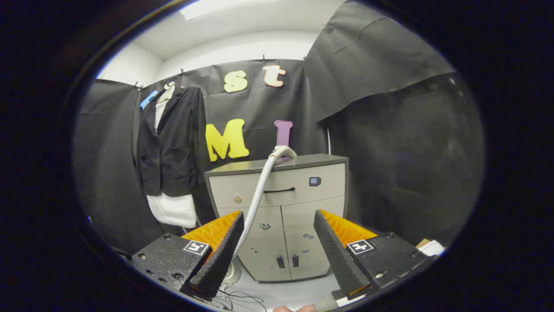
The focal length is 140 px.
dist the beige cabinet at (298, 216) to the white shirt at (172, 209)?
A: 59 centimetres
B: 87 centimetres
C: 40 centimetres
A
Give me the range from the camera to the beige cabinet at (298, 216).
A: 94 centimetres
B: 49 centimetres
B
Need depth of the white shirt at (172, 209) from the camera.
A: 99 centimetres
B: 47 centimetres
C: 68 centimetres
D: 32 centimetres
B
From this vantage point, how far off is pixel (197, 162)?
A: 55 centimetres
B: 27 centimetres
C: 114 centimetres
A
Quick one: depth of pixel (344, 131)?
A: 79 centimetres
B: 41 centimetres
A
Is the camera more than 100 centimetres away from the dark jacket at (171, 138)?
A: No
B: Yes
A
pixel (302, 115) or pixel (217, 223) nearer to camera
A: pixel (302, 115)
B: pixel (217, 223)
B
